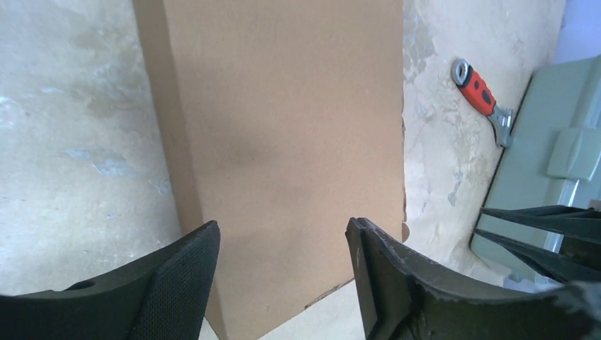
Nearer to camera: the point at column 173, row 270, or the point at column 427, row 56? The point at column 173, row 270.
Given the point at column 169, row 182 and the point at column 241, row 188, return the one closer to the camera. The point at column 241, row 188.
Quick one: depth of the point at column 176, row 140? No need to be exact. 174 millimeters.
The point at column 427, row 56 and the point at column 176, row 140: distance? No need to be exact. 328 millimeters.
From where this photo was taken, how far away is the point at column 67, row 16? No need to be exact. 163 millimeters.
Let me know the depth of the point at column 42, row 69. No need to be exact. 161 millimeters.
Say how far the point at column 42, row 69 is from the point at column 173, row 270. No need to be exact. 147 millimeters.
